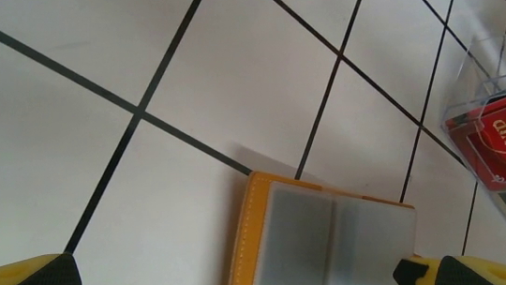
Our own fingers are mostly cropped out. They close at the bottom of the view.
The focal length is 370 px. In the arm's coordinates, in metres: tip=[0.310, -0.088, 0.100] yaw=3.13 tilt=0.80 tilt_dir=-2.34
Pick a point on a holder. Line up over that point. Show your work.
Holder: at (319, 277)
Spot straight below the gripper: (140, 227)
Offset right in the image ≈ 0.100 m
Offset up in the image ≈ -0.036 m
Image right, in the arm's axes = (cos(yaw), sin(yaw)) = (cos(3.13), sin(3.13)) = (-1.000, 0.012)
Image up, in the arm's axes = (-sin(yaw), cos(yaw)) = (-0.012, -1.000)
Move = offset right × image right + offset up × image up = 0.100 × (-1.000, 0.012) + (-0.036) × (-0.012, -1.000) = (-0.100, 0.037) m
New position = tip + move = (0.310, -0.088) + (-0.100, 0.037) = (0.210, -0.051) m
Length of the move = √((-0.100)² + 0.037²) = 0.107 m
Lined up before moving (within 0.02 m)? 0.107 ≥ 0.02, so no
